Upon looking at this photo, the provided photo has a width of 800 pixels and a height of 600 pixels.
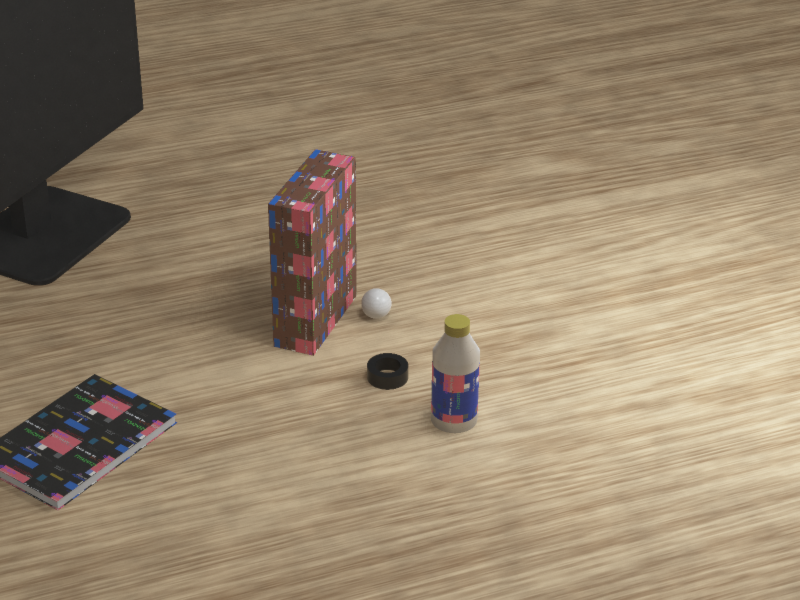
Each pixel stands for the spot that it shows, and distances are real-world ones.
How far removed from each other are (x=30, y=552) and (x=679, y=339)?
87.2 centimetres

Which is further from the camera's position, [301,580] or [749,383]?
[749,383]

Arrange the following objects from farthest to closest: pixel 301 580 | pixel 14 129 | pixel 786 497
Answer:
pixel 14 129 → pixel 786 497 → pixel 301 580

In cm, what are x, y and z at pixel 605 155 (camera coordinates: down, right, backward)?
(-22.2, 31.6, -262.8)

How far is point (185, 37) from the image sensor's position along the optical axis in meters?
2.965

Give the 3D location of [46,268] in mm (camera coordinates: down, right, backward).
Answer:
(-43, -482, -2329)

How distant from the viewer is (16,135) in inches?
90.13

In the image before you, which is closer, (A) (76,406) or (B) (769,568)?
(B) (769,568)

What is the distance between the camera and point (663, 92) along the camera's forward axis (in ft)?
9.208

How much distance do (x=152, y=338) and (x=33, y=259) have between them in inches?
9.91

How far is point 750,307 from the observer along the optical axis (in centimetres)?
228.3

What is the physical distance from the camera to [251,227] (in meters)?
2.442

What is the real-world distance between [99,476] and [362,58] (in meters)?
1.148

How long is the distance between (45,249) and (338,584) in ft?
2.559

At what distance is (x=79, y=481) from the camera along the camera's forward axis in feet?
6.398

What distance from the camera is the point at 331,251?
85.18 inches

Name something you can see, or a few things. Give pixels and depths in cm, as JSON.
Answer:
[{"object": "ball", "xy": [376, 303], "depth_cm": 222.7}, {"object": "bottle", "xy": [455, 377], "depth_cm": 200.6}]

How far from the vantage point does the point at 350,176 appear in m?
2.174
